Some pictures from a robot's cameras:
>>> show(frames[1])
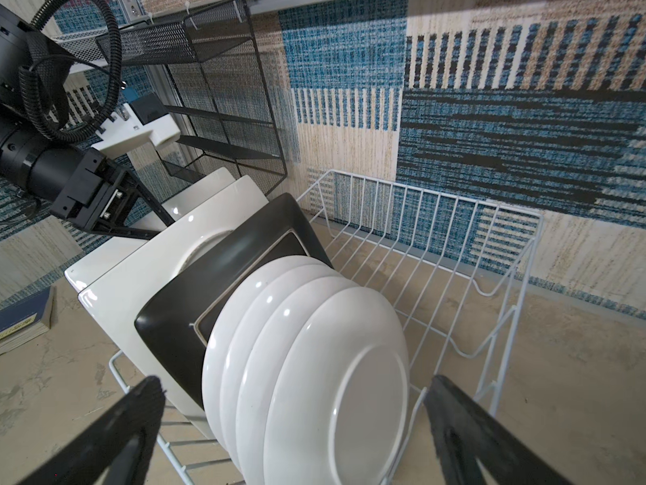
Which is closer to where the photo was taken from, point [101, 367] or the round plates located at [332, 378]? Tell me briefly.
Closer: the round plates located at [332, 378]
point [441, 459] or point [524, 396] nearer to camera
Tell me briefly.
Point [441, 459], I think.
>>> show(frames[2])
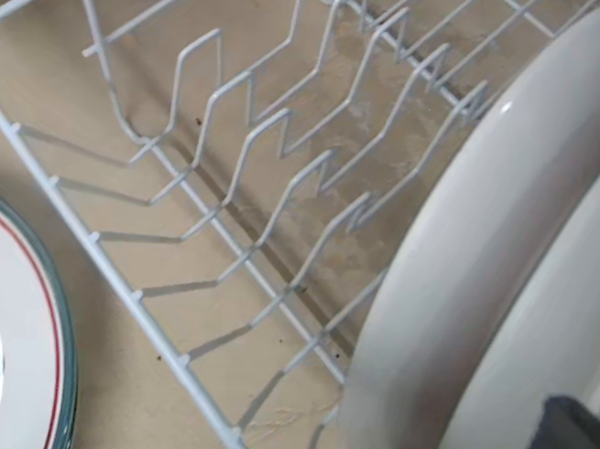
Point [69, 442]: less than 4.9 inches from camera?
No
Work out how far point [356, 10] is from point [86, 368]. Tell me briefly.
approx 9.6 inches
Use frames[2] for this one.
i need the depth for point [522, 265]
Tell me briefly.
Close to 7.6 inches.
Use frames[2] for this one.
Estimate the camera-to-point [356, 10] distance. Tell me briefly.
14.8 inches from the camera.
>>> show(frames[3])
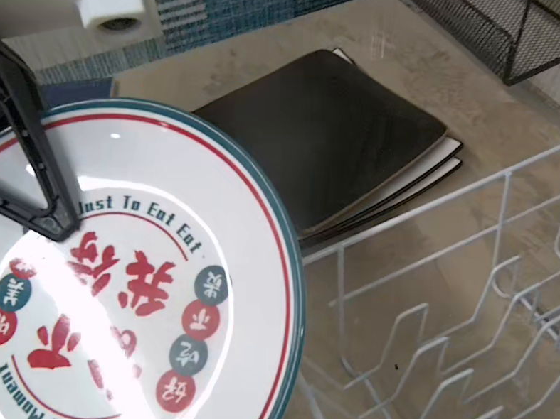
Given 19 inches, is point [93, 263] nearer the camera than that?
Yes
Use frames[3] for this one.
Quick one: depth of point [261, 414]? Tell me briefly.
That's 7.8 inches.
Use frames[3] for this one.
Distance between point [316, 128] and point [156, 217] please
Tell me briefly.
I'd say 11.3 inches.
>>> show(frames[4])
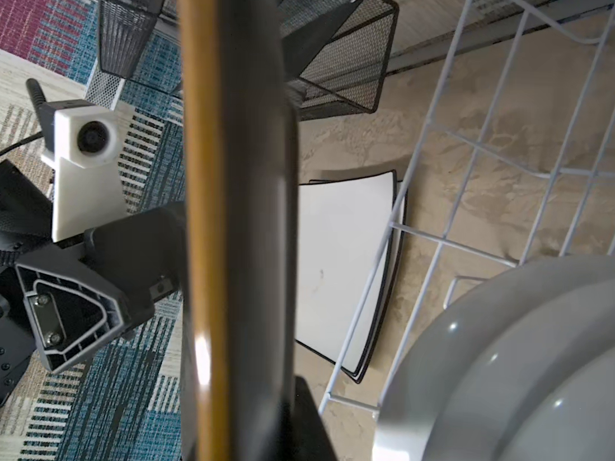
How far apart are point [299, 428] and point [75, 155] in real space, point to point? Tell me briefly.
Just about 8.2 inches.
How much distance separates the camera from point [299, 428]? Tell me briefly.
3.0 inches from the camera.
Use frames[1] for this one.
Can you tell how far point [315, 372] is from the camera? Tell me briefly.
Around 7.9 inches.
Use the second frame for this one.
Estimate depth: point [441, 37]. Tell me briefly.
Depth: 15.6 inches.
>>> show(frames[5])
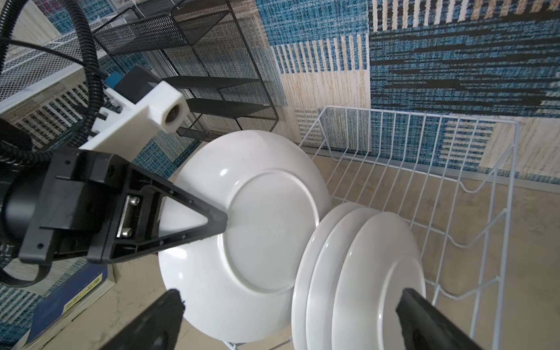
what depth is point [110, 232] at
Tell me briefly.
That's 6.1 inches.
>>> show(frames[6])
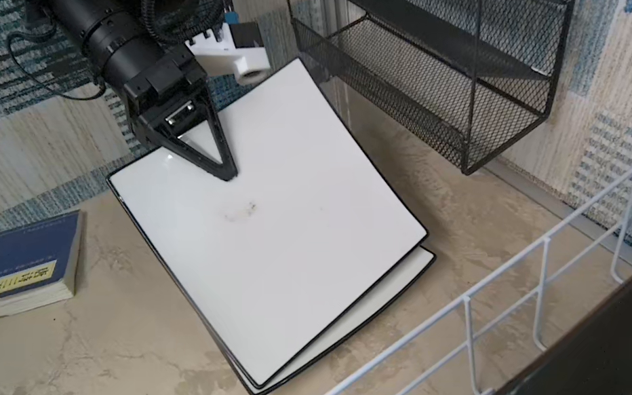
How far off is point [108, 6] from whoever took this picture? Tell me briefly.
16.0 inches, roughly.
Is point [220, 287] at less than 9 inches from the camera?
No
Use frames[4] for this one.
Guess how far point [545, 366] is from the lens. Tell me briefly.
Estimated at 5.9 inches.
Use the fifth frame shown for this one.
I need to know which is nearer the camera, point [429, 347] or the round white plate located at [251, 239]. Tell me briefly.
It's point [429, 347].
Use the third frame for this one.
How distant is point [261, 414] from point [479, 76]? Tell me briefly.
Around 21.6 inches.
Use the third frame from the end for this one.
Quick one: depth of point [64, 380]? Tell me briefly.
Somewhere near 26.9 inches.
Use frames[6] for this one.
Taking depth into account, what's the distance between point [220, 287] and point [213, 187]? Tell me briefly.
That's roughly 3.4 inches.
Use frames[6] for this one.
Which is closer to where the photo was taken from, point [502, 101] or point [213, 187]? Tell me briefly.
Point [213, 187], I think.
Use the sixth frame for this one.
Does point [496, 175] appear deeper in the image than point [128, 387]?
Yes
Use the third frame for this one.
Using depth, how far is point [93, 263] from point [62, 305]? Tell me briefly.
I get 0.9 inches.
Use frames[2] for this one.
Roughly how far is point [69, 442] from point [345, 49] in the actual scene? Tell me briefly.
Roughly 9.9 inches in a straight line.
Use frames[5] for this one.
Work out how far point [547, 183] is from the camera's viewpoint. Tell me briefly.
14.5 inches or so.
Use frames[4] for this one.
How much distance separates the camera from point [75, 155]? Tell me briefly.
Somewhere near 8.3 inches.
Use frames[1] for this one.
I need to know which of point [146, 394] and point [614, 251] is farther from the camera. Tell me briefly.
Probably point [614, 251].
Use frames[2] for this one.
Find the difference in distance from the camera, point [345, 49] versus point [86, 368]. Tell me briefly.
Estimated 2.7 inches.
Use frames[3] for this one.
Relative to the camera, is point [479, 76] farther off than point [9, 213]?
Yes
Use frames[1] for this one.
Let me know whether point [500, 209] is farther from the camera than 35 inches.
No
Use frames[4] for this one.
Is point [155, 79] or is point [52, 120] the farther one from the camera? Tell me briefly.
It would be point [155, 79].
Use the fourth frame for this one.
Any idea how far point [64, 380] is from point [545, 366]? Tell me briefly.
That's roughly 31.0 inches.
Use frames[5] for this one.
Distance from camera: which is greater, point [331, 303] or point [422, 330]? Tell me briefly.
I think point [331, 303].
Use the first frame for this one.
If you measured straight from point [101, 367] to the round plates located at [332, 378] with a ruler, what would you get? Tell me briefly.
Roughly 16.4 inches in a straight line.
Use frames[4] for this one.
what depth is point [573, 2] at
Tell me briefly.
Depth: 14.5 inches.
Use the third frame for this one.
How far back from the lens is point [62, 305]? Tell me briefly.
9.5 inches.
